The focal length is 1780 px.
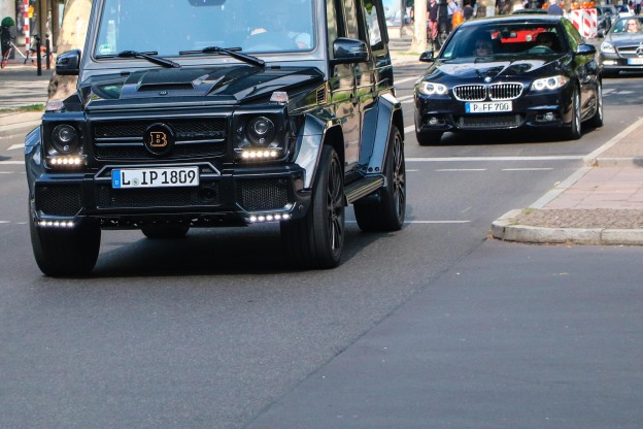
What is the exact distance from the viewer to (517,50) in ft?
77.4

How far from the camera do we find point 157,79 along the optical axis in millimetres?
11223

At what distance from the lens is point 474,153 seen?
70.7ft

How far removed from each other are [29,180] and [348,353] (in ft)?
10.8

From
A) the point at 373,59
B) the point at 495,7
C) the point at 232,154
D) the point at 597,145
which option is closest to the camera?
the point at 232,154

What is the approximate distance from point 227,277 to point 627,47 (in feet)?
103

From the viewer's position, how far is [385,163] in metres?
13.4

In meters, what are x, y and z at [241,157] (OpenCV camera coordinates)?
(-0.48, -0.35, 10.78)

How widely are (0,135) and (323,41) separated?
16.7 meters

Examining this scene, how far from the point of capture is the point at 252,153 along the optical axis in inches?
425

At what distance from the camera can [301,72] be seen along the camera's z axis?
1169 centimetres

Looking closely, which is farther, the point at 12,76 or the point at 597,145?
the point at 12,76

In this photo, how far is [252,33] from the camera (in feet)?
39.8

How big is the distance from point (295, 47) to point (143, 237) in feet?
8.04

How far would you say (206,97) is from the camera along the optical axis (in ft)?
35.7

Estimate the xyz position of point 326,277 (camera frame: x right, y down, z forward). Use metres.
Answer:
(0.03, 0.40, 11.24)

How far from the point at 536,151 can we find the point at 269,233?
27.7ft

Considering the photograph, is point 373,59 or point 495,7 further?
point 495,7

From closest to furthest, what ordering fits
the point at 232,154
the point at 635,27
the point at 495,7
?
the point at 232,154, the point at 635,27, the point at 495,7

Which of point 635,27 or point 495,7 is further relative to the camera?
point 495,7

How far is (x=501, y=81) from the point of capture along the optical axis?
877 inches

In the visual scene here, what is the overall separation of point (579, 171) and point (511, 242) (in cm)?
455

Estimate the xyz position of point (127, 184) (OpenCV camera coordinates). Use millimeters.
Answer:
(-1183, -184, 10814)
